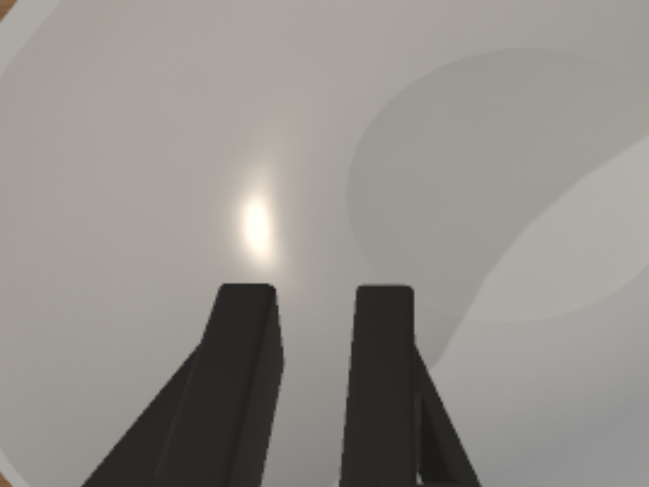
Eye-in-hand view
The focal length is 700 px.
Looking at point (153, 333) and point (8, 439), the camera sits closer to point (8, 439).
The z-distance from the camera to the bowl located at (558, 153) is 0.14m.
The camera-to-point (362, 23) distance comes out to 0.12m.
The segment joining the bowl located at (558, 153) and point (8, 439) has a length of 0.11m.
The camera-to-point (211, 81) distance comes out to 0.12m.
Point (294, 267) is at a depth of 0.16m.
